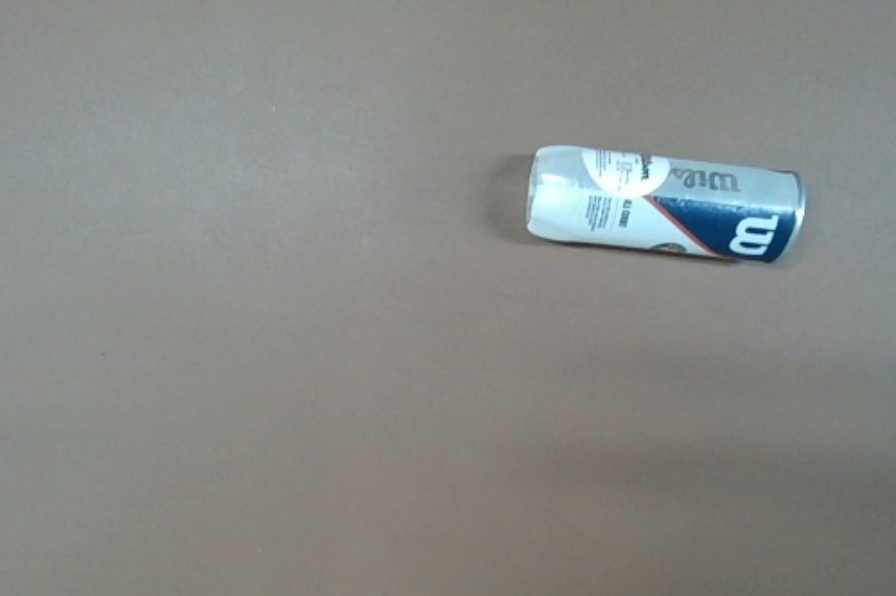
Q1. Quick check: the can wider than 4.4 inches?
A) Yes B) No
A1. B)

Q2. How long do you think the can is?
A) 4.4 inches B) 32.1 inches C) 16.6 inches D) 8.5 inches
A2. D)

